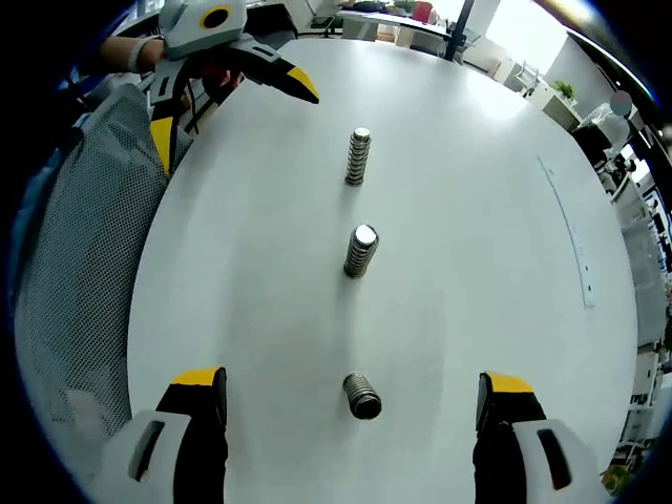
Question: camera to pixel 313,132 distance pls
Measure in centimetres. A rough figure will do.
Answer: I'd say 22 cm.

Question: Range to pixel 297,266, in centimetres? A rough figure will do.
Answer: Maybe 17 cm.

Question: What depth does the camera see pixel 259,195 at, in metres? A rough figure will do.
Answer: It's 0.19 m away.

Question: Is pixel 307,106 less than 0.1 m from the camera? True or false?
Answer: false

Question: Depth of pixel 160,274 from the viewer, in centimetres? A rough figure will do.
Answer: About 15 cm.

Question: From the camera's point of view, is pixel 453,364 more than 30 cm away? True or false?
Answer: false

